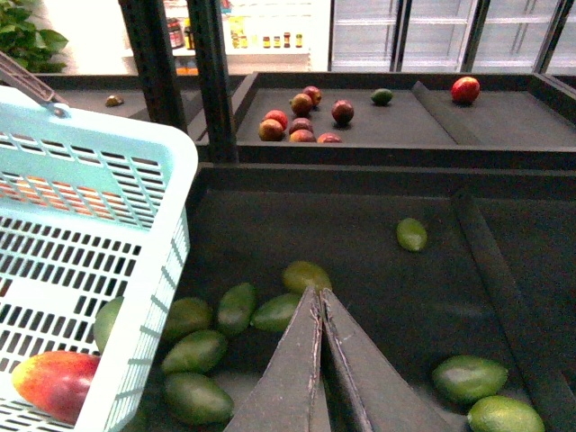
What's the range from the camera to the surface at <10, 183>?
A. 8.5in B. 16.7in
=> B.
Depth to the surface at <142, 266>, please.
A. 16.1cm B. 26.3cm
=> B.
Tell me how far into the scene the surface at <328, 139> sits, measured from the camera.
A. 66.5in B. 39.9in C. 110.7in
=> B.
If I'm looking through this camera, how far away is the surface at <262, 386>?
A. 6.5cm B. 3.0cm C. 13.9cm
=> A.
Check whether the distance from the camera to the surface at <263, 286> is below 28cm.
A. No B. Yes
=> A.
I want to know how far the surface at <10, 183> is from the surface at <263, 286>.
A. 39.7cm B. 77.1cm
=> A.
